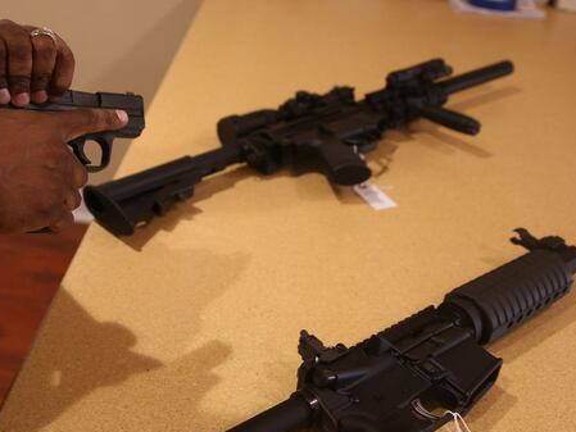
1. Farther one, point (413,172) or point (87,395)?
point (413,172)
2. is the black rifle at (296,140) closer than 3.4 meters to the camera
yep
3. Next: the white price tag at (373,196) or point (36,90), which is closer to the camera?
point (36,90)
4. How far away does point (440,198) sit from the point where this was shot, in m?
1.40 meters
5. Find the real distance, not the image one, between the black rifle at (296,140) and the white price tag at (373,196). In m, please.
0.15 meters
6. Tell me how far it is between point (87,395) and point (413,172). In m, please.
0.68 meters
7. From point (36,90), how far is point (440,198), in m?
0.65 meters
